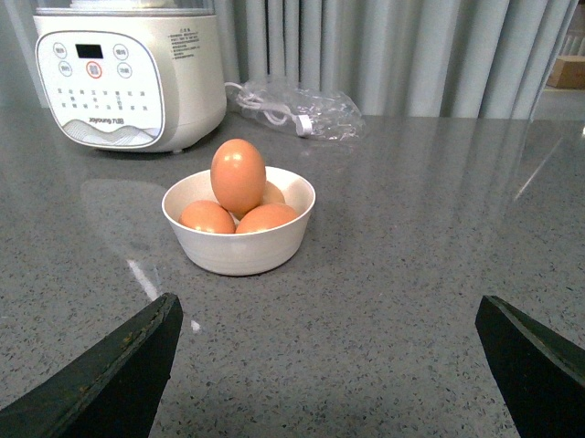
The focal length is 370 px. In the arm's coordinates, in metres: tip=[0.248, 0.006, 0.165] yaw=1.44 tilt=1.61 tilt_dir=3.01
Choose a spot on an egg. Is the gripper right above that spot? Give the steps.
Egg: at (239, 175)
Going straight down, the gripper lands: below the picture
Offset right in the picture ≈ -0.049 m
Offset up in the picture ≈ 0.170 m
Picture right, in the arm's axes = (cos(yaw), sin(yaw)) = (cos(1.44), sin(1.44)) = (0.130, 0.991)
Picture up, in the arm's axes = (-sin(yaw), cos(yaw)) = (-0.991, 0.130)
Move = offset right × picture right + offset up × picture up = -0.049 × (0.130, 0.991) + 0.170 × (-0.991, 0.130) = (-0.175, -0.026) m
Target = tip + move = (0.248, 0.006) + (-0.175, -0.026) = (0.073, -0.020) m
Distance to move = √((-0.175)² + (-0.026)²) = 0.177 m
Lined up (within 0.02 m)? 0.177 ≥ 0.02, so no
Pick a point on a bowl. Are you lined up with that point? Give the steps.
Bowl: at (240, 256)
Going straight down, the gripper lands: below the picture
Offset right in the picture ≈ -0.047 m
Offset up in the picture ≈ 0.134 m
Picture right, in the arm's axes = (cos(yaw), sin(yaw)) = (cos(1.44), sin(1.44)) = (0.130, 0.991)
Picture up, in the arm's axes = (-sin(yaw), cos(yaw)) = (-0.991, 0.130)
Move = offset right × picture right + offset up × picture up = -0.047 × (0.130, 0.991) + 0.134 × (-0.991, 0.130) = (-0.139, -0.029) m
Target = tip + move = (0.248, 0.006) + (-0.139, -0.029) = (0.109, -0.023) m
Distance to move = √((-0.139)² + (-0.029)²) = 0.142 m
Lined up (within 0.02 m)? 0.142 ≥ 0.02, so no
